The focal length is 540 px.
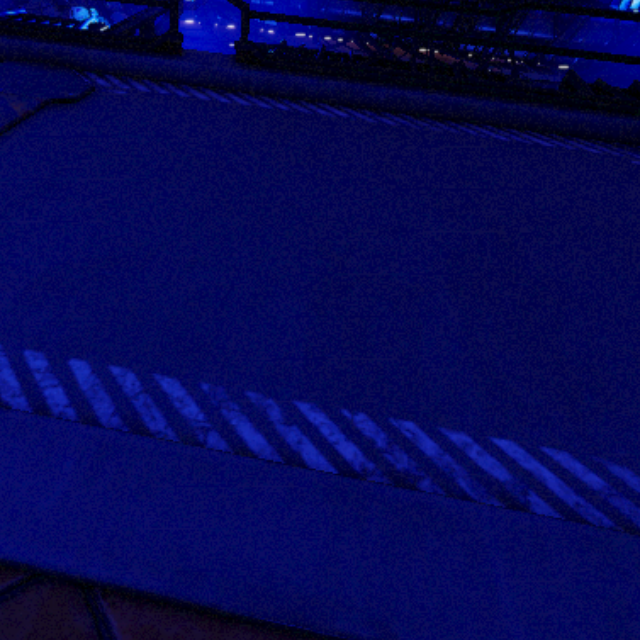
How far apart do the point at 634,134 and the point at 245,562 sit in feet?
13.6

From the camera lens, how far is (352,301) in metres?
2.15

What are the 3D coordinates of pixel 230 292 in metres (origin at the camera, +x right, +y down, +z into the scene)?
(-0.36, -0.11, 2.08)

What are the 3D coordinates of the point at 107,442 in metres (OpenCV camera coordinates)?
(-0.53, 0.30, 1.30)

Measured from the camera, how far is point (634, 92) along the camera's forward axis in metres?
6.25

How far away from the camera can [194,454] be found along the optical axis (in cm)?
131

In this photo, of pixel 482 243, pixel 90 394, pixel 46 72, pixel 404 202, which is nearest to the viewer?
pixel 90 394

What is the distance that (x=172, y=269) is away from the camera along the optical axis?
215cm

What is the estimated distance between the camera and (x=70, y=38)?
4.03m

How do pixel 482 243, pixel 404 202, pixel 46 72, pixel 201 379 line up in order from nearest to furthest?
pixel 201 379 < pixel 482 243 < pixel 404 202 < pixel 46 72

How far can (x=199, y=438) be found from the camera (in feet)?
5.01

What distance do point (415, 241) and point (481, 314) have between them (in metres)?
0.55

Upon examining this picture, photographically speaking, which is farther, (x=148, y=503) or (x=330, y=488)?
(x=330, y=488)

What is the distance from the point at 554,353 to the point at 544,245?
0.83 m

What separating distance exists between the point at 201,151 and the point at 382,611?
8.67ft

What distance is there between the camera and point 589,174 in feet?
11.6

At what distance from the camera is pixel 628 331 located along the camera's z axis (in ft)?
7.41

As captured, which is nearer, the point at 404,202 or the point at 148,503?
the point at 148,503

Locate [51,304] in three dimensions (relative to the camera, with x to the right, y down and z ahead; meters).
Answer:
(-0.98, -0.06, 1.87)

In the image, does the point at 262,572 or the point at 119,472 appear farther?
the point at 119,472

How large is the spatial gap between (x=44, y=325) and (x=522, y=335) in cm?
174

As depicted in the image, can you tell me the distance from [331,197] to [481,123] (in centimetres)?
181

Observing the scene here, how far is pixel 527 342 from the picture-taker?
2112mm
